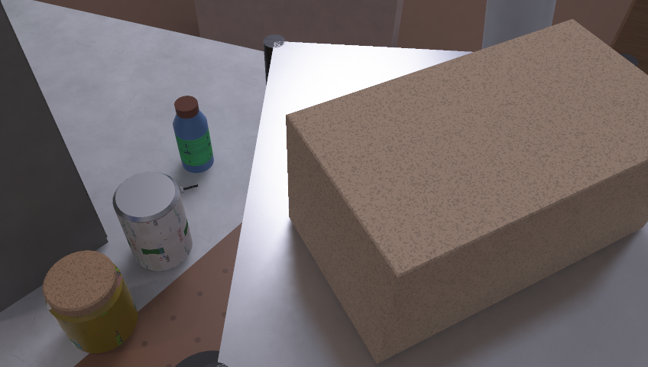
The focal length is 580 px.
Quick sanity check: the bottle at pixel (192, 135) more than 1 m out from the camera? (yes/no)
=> no
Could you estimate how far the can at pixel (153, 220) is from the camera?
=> About 0.636 m from the camera.
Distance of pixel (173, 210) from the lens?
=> The depth is 0.649 m.
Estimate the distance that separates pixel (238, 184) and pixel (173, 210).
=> Close to 0.170 m.
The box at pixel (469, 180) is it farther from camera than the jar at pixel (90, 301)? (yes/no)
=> no
